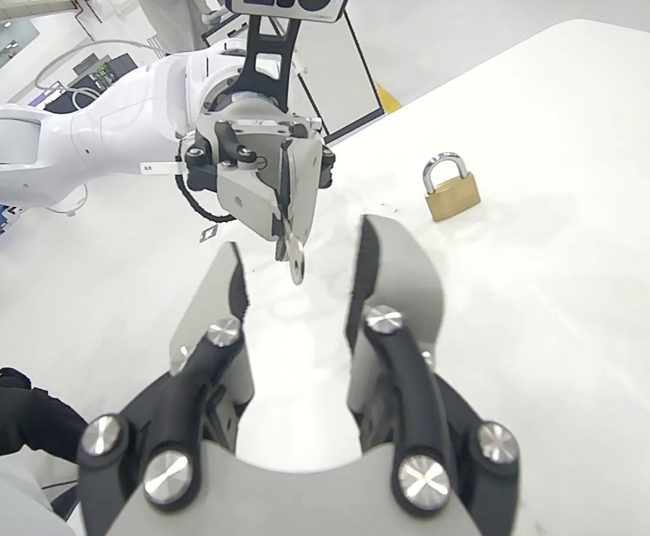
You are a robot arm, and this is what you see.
- Depth-wise, point (142, 302) or point (291, 460): which comes first?
- point (291, 460)
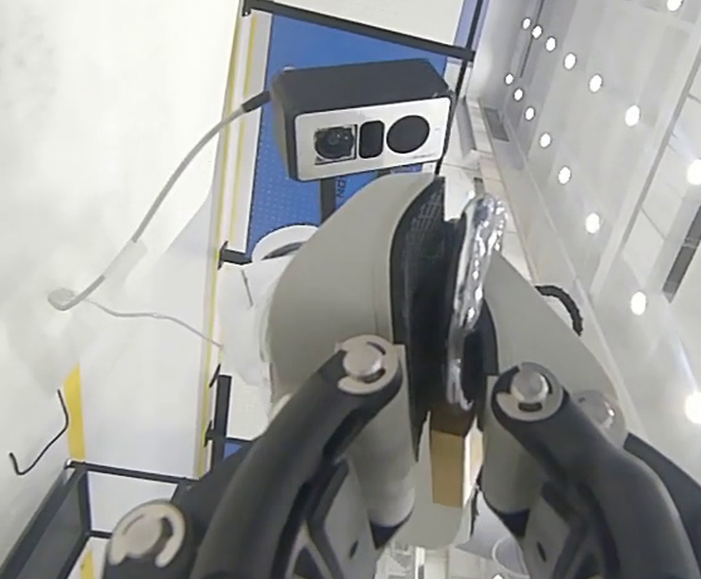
- Depth-wise, point (215, 379) or point (671, 29): which comes first?
- point (215, 379)
